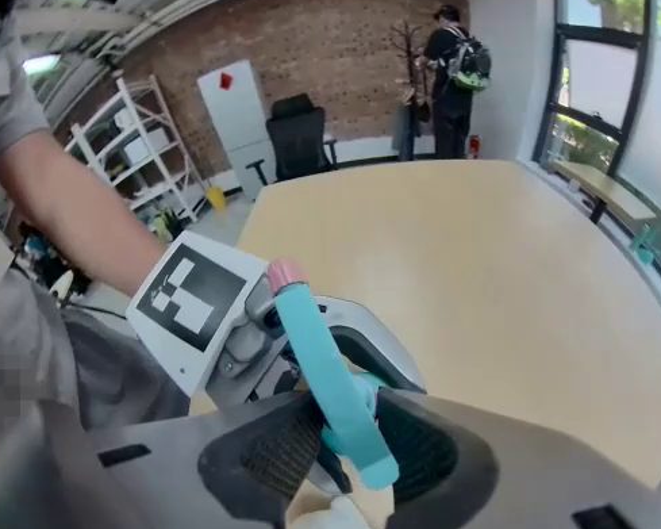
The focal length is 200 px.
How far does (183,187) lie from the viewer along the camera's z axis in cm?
257.4

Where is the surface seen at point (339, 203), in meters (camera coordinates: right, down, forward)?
(0.024, -0.163, 0.540)

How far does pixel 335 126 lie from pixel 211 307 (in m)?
2.937

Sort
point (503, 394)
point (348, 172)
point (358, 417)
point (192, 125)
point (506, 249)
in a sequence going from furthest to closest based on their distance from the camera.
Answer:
point (192, 125) > point (348, 172) > point (506, 249) > point (503, 394) > point (358, 417)

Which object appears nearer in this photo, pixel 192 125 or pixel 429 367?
pixel 429 367

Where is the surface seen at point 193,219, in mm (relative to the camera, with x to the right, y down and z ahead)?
(-1825, -625, 2515)

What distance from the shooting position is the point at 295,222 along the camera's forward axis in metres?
0.523

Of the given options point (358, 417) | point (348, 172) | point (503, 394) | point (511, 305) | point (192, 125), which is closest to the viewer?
point (358, 417)

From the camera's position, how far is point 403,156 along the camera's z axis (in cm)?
226.1

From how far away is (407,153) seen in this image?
2.268 meters

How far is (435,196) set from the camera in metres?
0.488

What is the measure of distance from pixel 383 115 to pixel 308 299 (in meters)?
3.057

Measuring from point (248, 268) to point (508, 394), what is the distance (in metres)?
0.326

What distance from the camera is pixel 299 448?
78 mm

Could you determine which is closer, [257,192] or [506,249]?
[506,249]

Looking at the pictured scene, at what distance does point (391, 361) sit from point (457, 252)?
1.020 ft

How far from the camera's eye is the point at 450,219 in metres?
0.417

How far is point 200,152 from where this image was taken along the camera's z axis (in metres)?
2.470

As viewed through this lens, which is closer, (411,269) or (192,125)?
(411,269)

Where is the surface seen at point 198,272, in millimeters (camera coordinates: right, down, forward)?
(-83, 3, 118)

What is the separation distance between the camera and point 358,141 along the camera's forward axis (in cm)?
255.9

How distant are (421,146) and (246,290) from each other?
10.770 ft

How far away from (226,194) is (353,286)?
3.196 metres
